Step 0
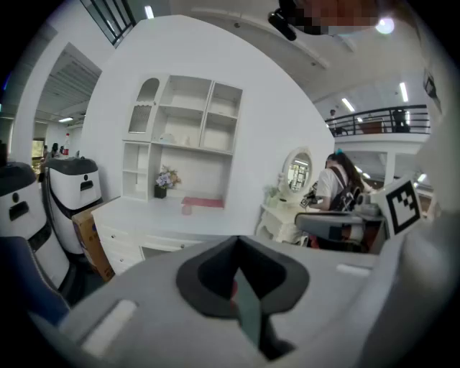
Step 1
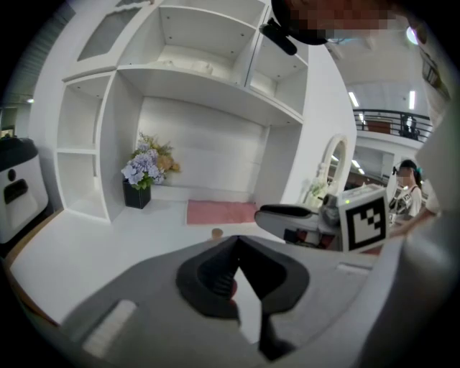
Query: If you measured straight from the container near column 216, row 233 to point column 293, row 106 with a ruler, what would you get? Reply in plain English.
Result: 58.8 centimeters
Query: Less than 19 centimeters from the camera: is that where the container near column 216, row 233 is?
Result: No
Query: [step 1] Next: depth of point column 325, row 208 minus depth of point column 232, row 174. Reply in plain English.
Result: Depth difference is -47.6 centimeters.
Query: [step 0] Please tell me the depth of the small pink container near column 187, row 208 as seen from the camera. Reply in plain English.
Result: Depth: 75.0 centimeters.
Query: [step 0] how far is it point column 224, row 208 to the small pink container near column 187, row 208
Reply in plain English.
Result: ~34.2 centimeters
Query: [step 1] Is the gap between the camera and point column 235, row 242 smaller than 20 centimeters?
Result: Yes
